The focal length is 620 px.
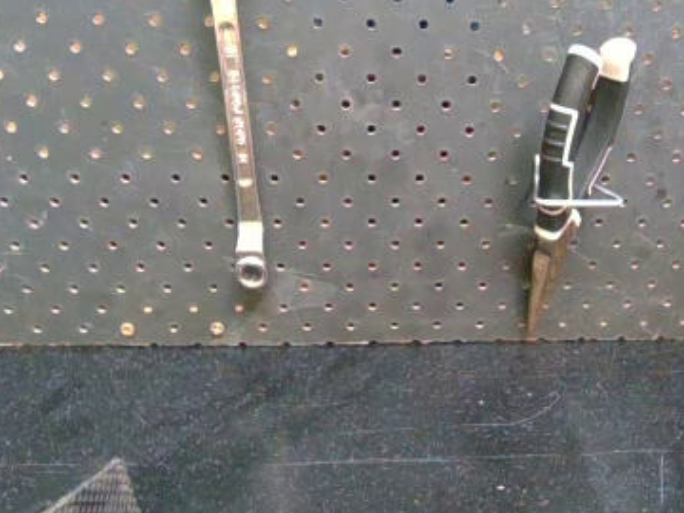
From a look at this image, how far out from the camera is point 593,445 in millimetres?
297

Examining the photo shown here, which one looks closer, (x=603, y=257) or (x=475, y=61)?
(x=475, y=61)

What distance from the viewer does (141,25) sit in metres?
0.31

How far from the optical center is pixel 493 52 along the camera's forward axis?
0.31 meters

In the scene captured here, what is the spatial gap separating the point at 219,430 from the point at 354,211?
0.443ft

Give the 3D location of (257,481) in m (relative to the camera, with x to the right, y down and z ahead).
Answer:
(-0.038, 0.105, 0.293)

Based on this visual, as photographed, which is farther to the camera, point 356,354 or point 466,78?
point 356,354

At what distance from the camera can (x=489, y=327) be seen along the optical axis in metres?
0.37

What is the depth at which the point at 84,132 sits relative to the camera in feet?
1.10

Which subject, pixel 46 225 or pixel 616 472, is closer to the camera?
pixel 616 472

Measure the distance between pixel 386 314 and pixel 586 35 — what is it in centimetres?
18.9

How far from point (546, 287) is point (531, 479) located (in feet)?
0.38

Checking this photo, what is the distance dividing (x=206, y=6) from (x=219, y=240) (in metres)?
0.12

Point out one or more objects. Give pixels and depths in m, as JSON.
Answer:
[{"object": "black perforated pegboard", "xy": [12, 149], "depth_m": 0.341}]

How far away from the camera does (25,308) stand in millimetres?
380

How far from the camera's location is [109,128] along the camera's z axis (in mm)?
334

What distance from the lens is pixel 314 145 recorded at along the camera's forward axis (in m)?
0.33

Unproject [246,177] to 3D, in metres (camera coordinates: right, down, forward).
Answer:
(-0.049, -0.041, 0.332)
